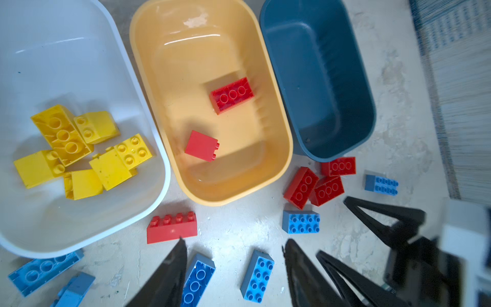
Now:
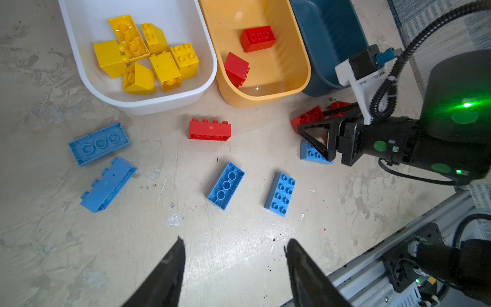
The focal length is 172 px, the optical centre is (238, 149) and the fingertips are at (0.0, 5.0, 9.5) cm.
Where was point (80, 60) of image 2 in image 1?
out of view
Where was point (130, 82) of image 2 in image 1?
[71, 192]
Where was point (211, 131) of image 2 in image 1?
[173, 234]
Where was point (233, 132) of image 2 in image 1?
[204, 215]
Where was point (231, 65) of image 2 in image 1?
[194, 148]
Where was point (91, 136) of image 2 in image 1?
[35, 261]
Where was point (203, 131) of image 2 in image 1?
[164, 236]
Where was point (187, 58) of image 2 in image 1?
[136, 157]
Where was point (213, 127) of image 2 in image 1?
[175, 229]
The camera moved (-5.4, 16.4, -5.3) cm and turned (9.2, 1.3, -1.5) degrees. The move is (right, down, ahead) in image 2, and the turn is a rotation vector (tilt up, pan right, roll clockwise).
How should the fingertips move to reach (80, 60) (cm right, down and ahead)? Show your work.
In image 1: out of view, so can't triangulate
Depth by eye ≈ 19.2 cm
Right of the camera ≈ -17.7 cm
Down from the camera ≈ -9.4 cm
Offset = (right, down, depth) - fingertips = (-17.7, -9.4, 19.2) - (0.0, 5.0, 9.5) = (-17.7, -14.4, 9.7) cm
Between the fingers? no
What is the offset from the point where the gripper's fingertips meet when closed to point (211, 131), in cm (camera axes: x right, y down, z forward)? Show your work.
In image 1: (173, 234)
Lens distortion: small
With the camera's turn undone = (173, 234) rotated by (-9.2, -1.3, 1.5) degrees = (159, 271)
Shift in y = 271 - 131 = 140 px
Pixels from centre = 271 - 149 = 122 px
Depth = (focal length * move down - pixels from centre * move ahead) / shift = (172 * 16.4 - 122 * (-5.3)) / 140 = (2820.8 - (-646.6)) / 140 = 3467.4 / 140 = 24.8 cm
Right of the camera ≈ -3.8 cm
Down from the camera ≈ -2.4 cm
Offset = (right, down, depth) - fingertips = (-3.8, -2.4, 24.8) - (0.0, 5.0, 9.5) = (-3.8, -7.4, 15.3) cm
Between the fingers? no
